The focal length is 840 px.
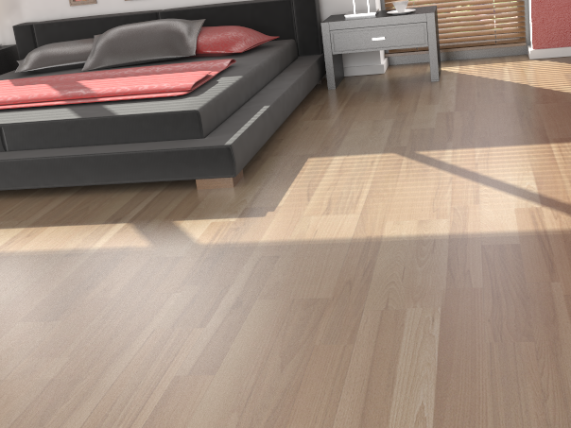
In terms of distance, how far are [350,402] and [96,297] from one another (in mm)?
1023

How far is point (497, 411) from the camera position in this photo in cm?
173

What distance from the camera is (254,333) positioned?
2.20 metres

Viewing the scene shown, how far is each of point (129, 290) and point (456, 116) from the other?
87.3 inches

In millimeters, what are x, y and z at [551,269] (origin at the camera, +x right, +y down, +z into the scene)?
(747, 156, 2336)

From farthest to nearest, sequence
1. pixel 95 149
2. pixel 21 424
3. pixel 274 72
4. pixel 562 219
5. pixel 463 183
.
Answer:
pixel 274 72, pixel 95 149, pixel 463 183, pixel 562 219, pixel 21 424

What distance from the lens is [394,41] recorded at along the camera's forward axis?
5.09 metres

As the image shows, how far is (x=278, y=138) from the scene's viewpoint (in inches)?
165

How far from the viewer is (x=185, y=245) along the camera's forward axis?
2.89 meters

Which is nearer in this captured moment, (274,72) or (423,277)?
(423,277)

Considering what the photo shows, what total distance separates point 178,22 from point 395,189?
2.48 meters

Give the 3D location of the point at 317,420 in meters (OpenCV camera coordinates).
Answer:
(0.07, 0.43, 1.78)

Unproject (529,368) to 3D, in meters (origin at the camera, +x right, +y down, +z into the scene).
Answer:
(0.54, 0.34, 1.87)

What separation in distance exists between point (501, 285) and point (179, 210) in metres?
1.43

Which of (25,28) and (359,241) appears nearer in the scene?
(359,241)

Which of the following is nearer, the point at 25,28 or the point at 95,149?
the point at 95,149

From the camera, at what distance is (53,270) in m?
2.81

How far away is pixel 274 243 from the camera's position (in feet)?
9.20

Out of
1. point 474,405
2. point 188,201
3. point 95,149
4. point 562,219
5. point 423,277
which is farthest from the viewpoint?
point 95,149

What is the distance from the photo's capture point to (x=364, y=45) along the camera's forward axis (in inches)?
202

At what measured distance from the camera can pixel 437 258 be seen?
251 centimetres

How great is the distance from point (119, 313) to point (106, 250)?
0.55 m

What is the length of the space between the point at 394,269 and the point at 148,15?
370 centimetres
